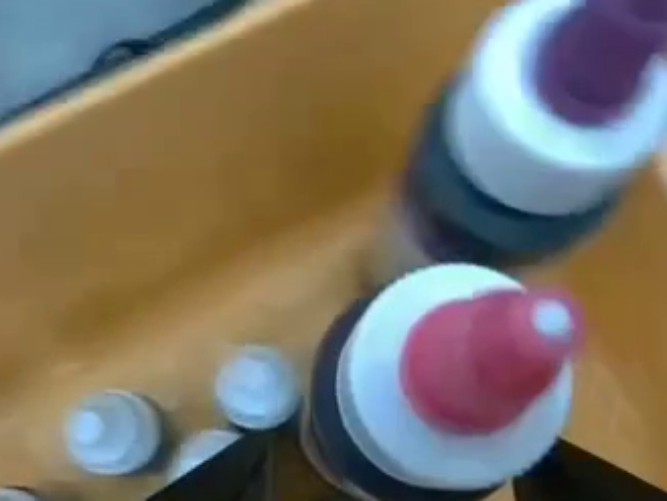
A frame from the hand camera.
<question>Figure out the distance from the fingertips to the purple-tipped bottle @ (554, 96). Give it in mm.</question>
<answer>About 61 mm</answer>
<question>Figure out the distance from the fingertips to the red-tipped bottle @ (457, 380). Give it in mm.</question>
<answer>About 46 mm</answer>
